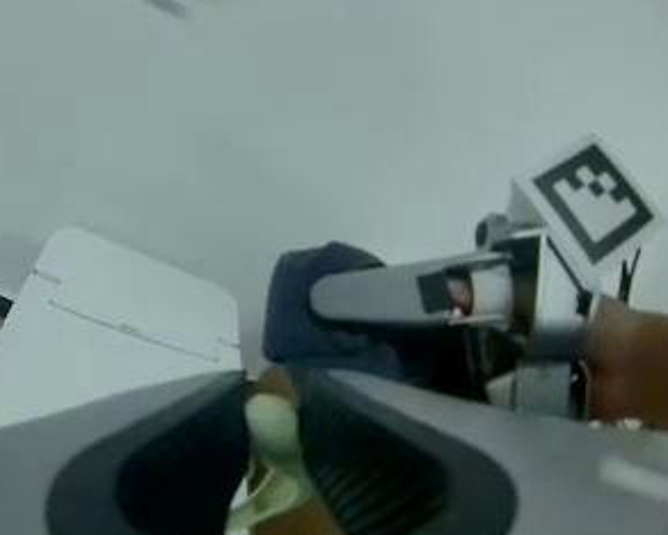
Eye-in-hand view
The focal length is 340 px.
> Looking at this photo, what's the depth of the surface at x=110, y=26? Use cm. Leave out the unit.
42.8
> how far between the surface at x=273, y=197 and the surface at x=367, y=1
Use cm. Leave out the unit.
46.2
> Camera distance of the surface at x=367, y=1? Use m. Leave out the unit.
0.540
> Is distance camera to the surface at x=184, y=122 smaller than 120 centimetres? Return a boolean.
True
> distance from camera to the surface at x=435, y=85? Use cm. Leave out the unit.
69.4
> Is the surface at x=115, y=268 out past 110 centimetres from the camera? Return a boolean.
False
